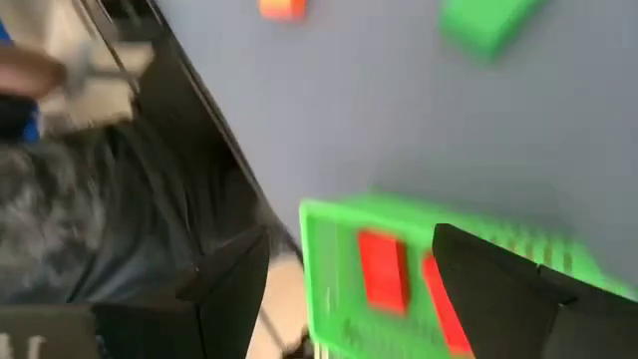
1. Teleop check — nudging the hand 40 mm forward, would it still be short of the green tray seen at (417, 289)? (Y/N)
Y
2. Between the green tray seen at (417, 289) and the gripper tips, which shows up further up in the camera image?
In the camera image, the gripper tips appear further up.
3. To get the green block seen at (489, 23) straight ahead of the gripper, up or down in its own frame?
Go up.
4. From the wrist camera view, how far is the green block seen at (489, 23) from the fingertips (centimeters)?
10.5 cm, roughly.
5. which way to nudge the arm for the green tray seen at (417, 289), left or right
Easy: right.
